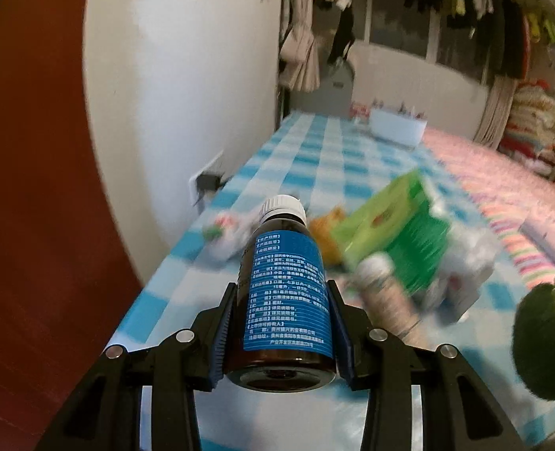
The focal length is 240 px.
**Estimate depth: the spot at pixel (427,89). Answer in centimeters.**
203.9 cm.

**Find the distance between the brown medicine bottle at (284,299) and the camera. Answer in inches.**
3.4 in.

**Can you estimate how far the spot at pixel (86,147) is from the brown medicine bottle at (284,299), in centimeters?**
21.6 cm.

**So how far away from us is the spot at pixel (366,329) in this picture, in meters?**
0.077 m.

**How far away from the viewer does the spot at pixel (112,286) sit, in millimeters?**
227 mm.

